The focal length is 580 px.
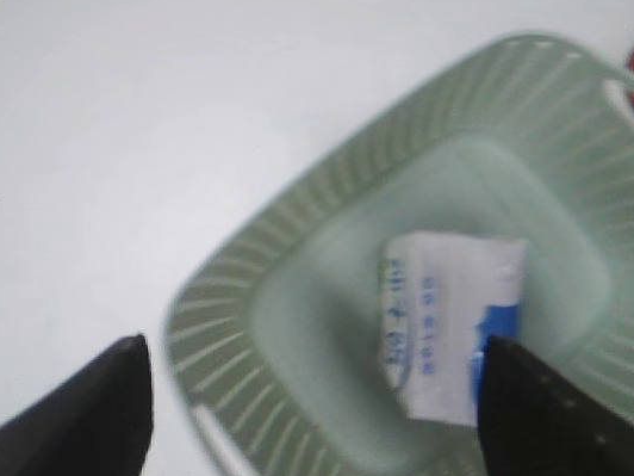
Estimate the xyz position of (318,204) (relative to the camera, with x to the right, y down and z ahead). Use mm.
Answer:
(1, -16, 287)

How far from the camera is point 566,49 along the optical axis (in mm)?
219

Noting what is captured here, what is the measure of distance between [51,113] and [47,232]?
2.49 inches

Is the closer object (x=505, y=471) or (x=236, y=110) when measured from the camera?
(x=505, y=471)

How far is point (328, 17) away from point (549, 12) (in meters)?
0.116

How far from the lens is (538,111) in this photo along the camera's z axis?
0.262 m

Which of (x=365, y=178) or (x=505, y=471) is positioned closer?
(x=505, y=471)

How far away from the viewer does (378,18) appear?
0.311 m

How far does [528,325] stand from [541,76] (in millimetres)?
123

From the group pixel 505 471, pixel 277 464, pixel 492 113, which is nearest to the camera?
pixel 505 471

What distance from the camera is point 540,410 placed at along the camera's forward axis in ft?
0.304

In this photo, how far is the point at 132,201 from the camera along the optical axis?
0.309 meters

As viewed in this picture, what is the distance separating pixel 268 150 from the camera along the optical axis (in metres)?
0.309

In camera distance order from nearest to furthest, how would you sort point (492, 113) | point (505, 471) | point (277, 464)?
1. point (505, 471)
2. point (277, 464)
3. point (492, 113)

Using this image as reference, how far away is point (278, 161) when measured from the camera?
309 mm

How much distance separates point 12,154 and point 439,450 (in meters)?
0.270

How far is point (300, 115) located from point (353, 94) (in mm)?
30

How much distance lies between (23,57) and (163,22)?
0.078m

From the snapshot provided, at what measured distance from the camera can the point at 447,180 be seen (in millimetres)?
299

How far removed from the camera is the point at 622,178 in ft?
0.830

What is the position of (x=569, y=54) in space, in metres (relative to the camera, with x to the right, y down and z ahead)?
(0.094, -0.068, 0.220)

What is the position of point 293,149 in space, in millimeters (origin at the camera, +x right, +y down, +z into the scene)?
(-12, -47, 309)

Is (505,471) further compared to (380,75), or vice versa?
(380,75)
